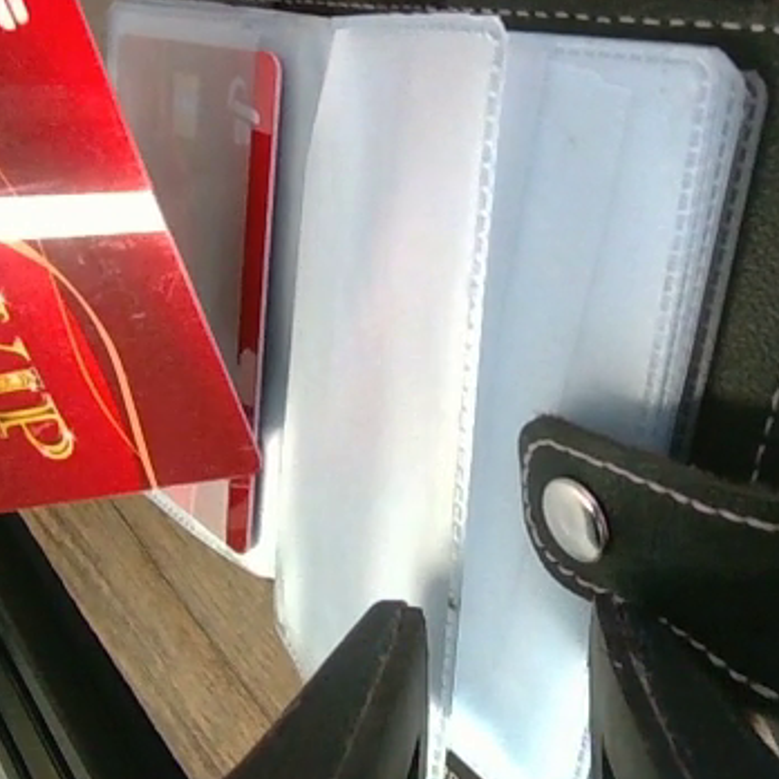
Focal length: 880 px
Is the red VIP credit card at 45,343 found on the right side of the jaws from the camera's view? No.
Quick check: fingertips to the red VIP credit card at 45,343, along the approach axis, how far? Roughly 4.5 centimeters ahead of the tips.
